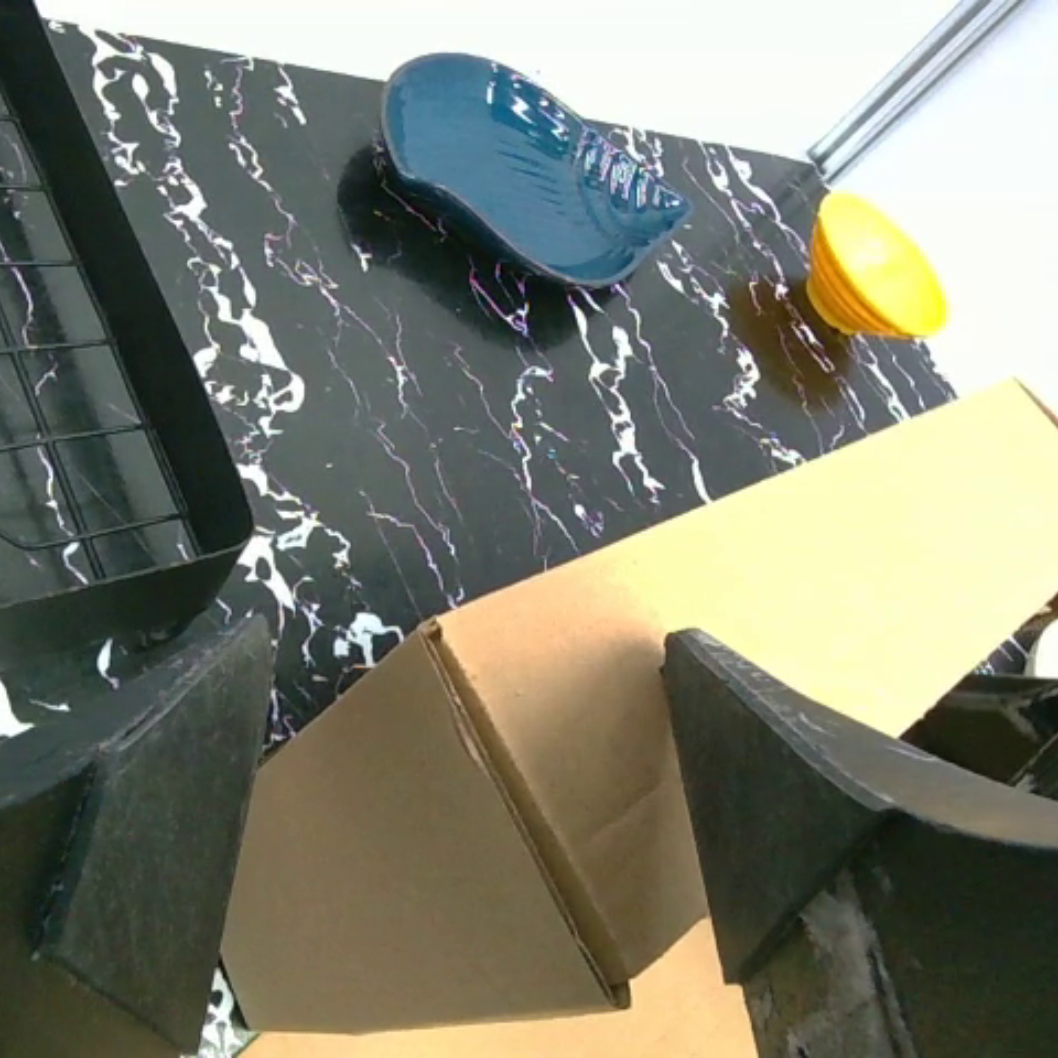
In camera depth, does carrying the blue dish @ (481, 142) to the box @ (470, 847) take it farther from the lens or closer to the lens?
closer

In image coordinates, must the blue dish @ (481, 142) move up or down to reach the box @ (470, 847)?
down

